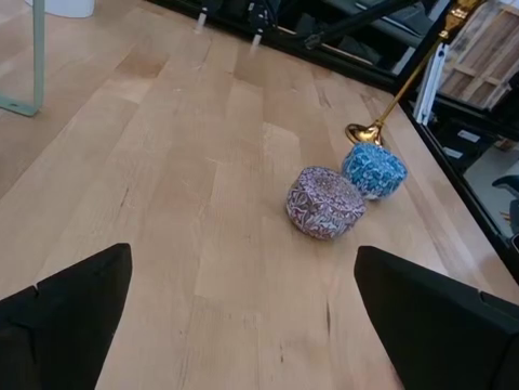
[request] need to line the fingers up with the shiny brass candle stick holder @ column 361, row 133, which way, left or right? Return JSON.
[reply] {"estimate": "right"}
[request] How much more forward travel do the fingers need to be level with the shiny brass candle stick holder @ column 361, row 133, in centimetres? Roughly is fine. Return JSON.
[reply] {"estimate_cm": 40}
